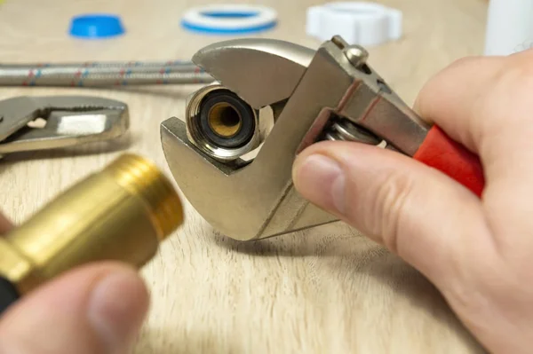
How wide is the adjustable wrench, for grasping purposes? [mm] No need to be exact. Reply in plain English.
It's about 56 millimeters across.
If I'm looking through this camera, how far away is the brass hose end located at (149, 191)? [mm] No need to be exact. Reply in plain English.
The depth is 222 millimeters.
